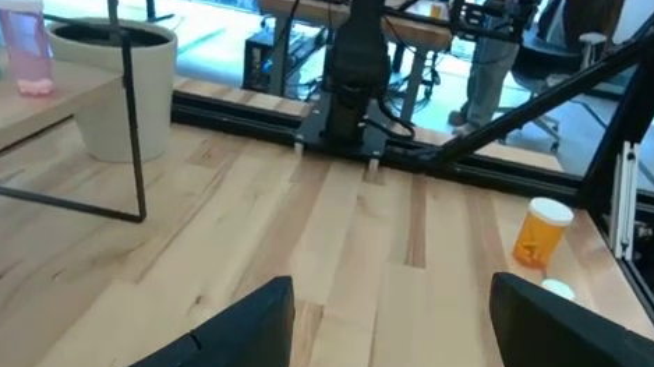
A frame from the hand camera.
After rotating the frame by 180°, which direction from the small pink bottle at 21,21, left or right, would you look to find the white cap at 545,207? left
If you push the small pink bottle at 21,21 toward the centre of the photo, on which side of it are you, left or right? left
